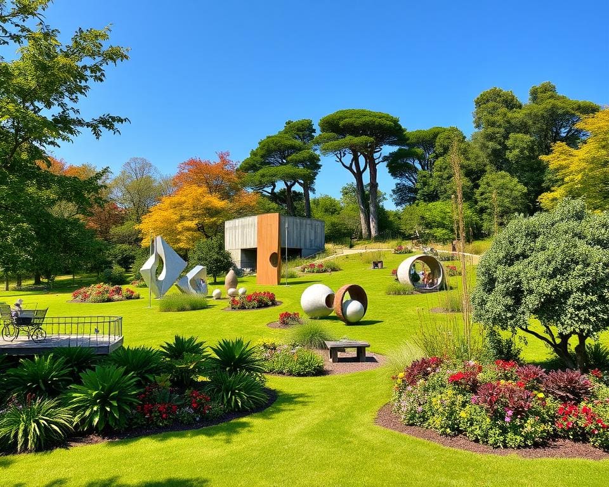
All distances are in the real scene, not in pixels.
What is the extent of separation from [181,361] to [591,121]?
90.6 ft

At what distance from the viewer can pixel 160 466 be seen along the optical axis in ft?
15.8

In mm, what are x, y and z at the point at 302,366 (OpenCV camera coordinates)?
(-50, 2766, 9109)

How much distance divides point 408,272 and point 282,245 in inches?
685

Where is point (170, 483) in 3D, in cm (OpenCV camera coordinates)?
(-146, 261, 440)

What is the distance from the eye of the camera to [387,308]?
54.5ft

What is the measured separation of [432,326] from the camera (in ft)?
38.1

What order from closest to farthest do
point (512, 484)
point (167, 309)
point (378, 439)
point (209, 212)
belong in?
point (512, 484), point (378, 439), point (167, 309), point (209, 212)

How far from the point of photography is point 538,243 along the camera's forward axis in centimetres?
600

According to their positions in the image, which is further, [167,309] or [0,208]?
[167,309]

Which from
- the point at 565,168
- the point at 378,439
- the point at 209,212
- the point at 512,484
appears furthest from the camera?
the point at 209,212

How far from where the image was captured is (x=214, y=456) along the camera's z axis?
5086 mm

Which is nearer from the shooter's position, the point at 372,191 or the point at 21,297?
the point at 21,297

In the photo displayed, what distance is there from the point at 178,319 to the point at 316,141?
34.1 metres

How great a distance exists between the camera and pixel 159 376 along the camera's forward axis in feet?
23.6

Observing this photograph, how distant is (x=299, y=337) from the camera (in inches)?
446

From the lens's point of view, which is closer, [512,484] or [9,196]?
[512,484]

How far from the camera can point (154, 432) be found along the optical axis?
5992mm

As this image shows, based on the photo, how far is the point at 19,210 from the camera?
8047mm

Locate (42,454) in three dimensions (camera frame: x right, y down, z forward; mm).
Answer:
(-3439, 2774, 5301)

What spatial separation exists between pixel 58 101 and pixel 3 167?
1.92 meters

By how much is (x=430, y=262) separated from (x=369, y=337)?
11247 mm

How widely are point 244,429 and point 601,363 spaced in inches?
239
